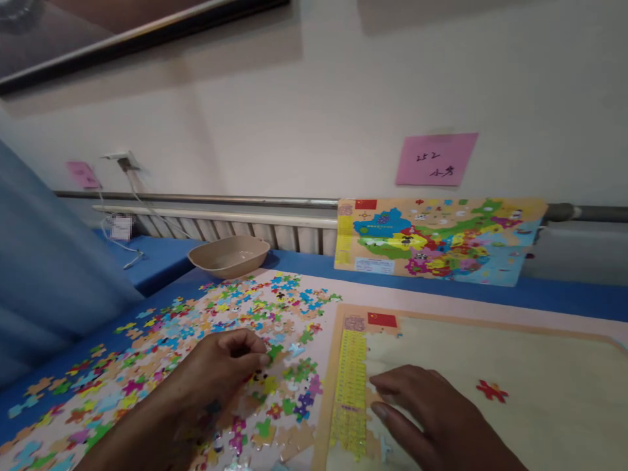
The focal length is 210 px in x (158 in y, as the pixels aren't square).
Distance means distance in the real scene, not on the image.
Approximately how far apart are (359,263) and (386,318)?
0.681 ft

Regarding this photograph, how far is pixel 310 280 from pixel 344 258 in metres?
0.131

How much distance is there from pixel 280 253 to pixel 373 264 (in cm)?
32.4

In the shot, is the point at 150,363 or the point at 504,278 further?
the point at 504,278

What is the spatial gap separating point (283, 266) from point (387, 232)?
0.332m

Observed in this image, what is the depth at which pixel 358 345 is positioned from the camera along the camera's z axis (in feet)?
1.183

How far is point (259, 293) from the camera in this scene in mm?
508

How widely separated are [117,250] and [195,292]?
1.904 feet

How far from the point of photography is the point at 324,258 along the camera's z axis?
0.688 m

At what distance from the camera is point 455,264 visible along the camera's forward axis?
0.526 metres

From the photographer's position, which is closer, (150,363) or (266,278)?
(150,363)

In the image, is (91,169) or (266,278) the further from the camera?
(91,169)

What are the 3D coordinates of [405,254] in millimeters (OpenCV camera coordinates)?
(236, 66, 549)

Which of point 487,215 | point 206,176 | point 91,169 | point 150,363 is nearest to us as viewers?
point 150,363

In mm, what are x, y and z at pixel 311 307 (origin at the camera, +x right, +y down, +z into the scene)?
(-6, 213, 458)

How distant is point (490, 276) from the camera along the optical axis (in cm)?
52.1

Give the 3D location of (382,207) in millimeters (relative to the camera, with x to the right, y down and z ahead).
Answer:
(172, -94, 536)

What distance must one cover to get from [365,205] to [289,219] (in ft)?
0.775

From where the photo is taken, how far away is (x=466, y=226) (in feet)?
1.645

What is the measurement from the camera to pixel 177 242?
35.10 inches

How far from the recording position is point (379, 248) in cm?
56.9

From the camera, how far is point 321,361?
336mm

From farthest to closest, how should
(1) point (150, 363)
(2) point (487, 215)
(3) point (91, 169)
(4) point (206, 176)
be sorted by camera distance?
(3) point (91, 169), (4) point (206, 176), (2) point (487, 215), (1) point (150, 363)
